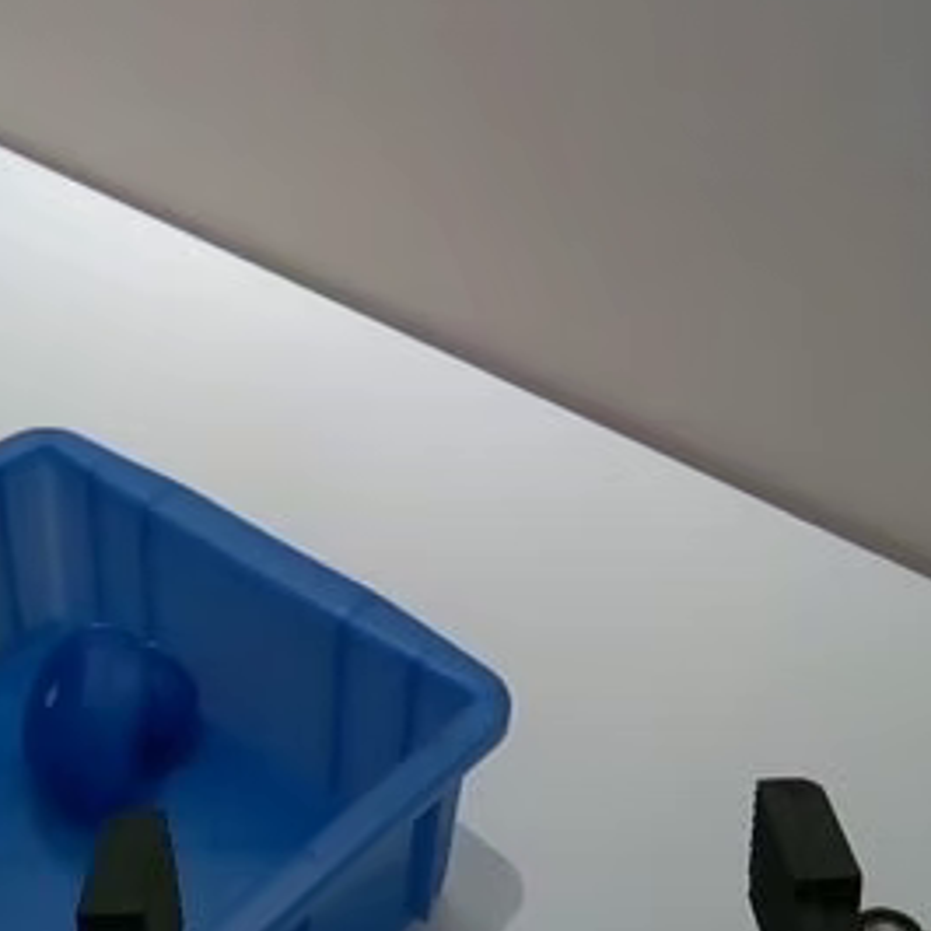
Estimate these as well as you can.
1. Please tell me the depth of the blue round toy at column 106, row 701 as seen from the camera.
37.7 centimetres
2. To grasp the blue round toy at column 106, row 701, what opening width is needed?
5.0 centimetres
